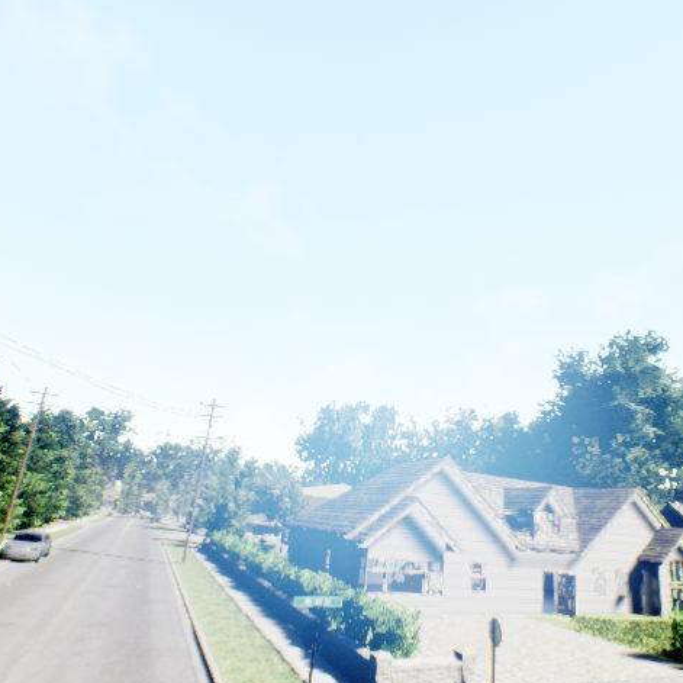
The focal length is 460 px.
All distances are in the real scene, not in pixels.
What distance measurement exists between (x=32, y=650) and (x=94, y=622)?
3.40 metres

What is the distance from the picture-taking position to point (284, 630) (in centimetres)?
1576

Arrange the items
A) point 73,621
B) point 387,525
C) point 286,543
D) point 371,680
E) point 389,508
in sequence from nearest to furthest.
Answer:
point 371,680 < point 73,621 < point 387,525 < point 389,508 < point 286,543

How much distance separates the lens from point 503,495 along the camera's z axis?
1133 inches

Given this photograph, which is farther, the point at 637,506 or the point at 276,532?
the point at 276,532

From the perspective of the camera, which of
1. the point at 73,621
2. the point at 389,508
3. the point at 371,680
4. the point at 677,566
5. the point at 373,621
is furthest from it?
the point at 677,566

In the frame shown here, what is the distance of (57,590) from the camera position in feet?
66.5

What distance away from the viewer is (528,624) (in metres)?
20.2

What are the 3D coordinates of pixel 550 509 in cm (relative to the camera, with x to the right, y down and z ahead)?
(1262, 1034, 2598)

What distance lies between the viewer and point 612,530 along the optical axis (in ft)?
88.6

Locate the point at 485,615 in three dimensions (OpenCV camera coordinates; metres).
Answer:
(7.31, 14.08, 21.58)

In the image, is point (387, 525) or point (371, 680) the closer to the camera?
point (371, 680)

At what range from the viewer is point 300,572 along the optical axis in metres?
18.9

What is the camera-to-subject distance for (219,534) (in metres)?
40.5

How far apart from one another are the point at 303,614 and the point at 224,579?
1284cm

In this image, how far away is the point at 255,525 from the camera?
233ft

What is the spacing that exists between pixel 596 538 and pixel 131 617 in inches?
985

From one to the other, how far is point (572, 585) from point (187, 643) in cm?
2066

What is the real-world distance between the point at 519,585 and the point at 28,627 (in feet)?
72.2

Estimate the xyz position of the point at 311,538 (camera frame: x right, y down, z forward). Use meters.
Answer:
(-1.68, 11.60, 25.79)

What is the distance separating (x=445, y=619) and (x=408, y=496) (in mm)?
5827

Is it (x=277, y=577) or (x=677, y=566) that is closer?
(x=277, y=577)

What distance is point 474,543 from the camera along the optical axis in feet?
76.4
